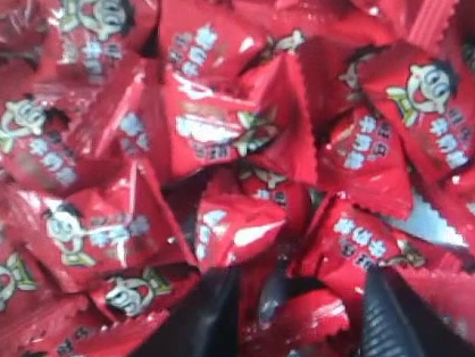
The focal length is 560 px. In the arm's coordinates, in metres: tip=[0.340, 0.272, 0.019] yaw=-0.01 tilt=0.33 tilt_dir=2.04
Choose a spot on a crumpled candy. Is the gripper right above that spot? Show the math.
Crumpled candy: at (302, 308)
Going straight down, the gripper lands at: (307, 293)
Error right in the image ≈ -0.001 m
Error up in the image ≈ -0.004 m
Image right, in the arm's axes = (cos(yaw), sin(yaw)) = (cos(-0.01), sin(-0.01)) = (1.000, -0.010)
Image up, in the arm's axes = (-sin(yaw), cos(yaw)) = (0.010, 1.000)
Move = error right × image right + error up × image up = -0.001 × (1.000, -0.010) + (-0.004) × (0.010, 1.000) = (-0.001, -0.004) m
Target = tip + move = (0.340, 0.272) + (-0.001, -0.004) = (0.339, 0.268) m
Distance to move = √((-0.001)² + (-0.004)²) = 0.004 m
Lined up (within 0.02 m)? 0.004 < 0.02, so yes
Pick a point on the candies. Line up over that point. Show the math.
Candies: at (238, 125)
Going straight down, the gripper lands at: (307, 293)
Error right in the image ≈ -0.015 m
Error up in the image ≈ 0.038 m
Image right, in the arm's axes = (cos(yaw), sin(yaw)) = (cos(-0.01), sin(-0.01)) = (1.000, -0.010)
Image up, in the arm's axes = (-sin(yaw), cos(yaw)) = (0.010, 1.000)
Move = error right × image right + error up × image up = -0.015 × (1.000, -0.010) + 0.038 × (0.010, 1.000) = (-0.015, 0.038) m
Target = tip + move = (0.340, 0.272) + (-0.015, 0.038) = (0.325, 0.310) m
Distance to move = √((-0.015)² + 0.038²) = 0.041 m
Lined up before the move (within 0.02 m)? 0.041 ≥ 0.02, so no
